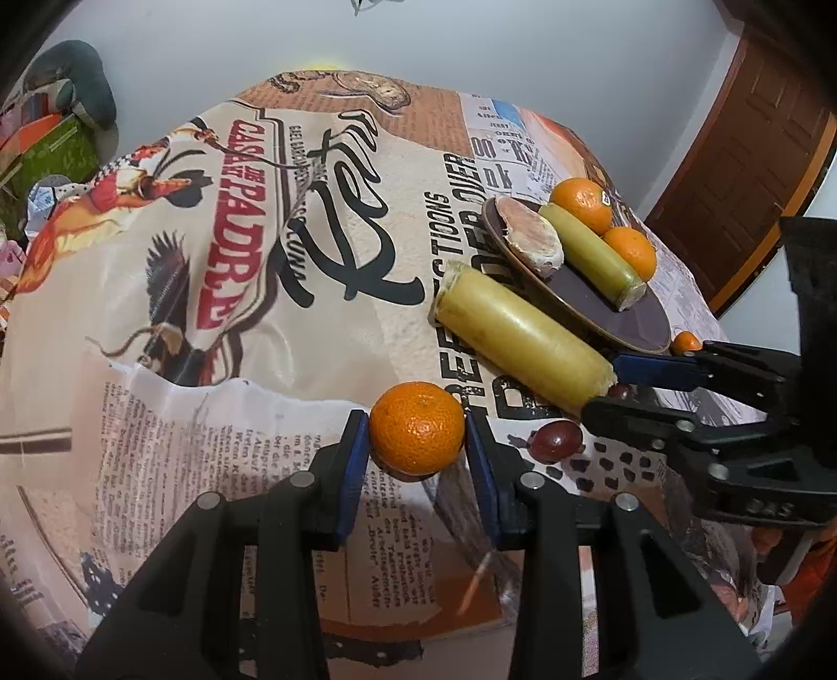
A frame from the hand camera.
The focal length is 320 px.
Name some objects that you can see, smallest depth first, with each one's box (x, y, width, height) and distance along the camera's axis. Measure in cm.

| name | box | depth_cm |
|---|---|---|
| red grape | [528, 420, 55, 44] | 13.9 |
| dark gray plate | [482, 198, 189, 156] | 22.6 |

